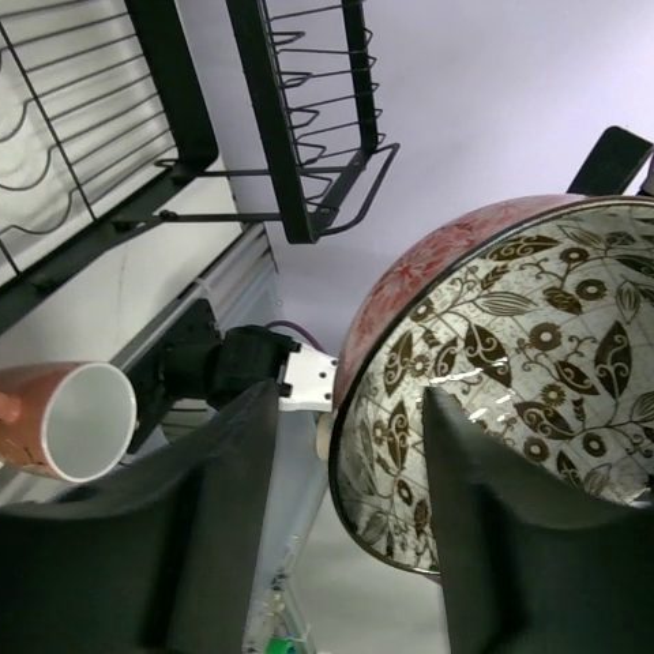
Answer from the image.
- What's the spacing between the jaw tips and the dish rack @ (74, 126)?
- Approximately 42.0 cm
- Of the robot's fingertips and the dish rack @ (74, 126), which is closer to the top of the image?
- The dish rack @ (74, 126)
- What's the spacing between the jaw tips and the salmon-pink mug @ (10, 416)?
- Approximately 28.3 cm
